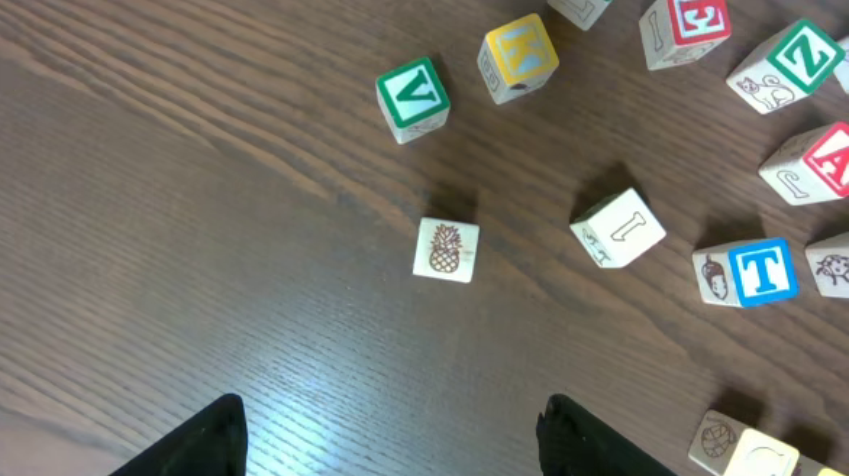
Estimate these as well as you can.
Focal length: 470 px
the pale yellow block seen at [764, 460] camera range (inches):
9.2
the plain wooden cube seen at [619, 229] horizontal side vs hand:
right
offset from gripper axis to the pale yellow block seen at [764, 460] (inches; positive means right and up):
+7.4, -4.8
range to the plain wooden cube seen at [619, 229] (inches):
9.3
